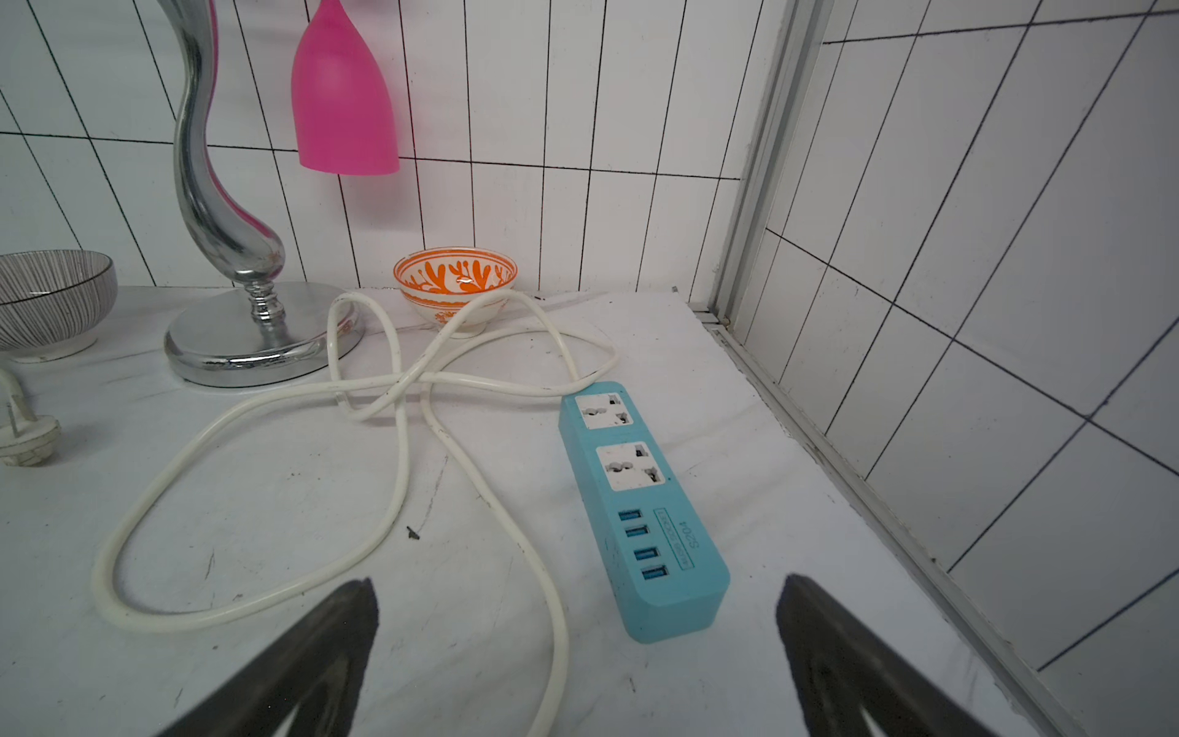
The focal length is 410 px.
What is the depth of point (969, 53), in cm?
24.9
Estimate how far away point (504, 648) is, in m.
0.192
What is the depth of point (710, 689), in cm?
18.5
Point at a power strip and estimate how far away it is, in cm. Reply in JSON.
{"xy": [665, 566], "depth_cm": 19.8}
